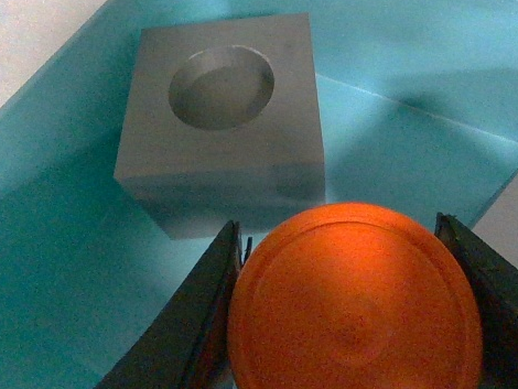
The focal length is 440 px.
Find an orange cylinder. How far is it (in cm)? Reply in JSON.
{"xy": [357, 301], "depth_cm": 8.1}
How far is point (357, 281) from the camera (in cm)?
8.2
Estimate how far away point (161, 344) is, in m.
0.065
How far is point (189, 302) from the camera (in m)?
0.071
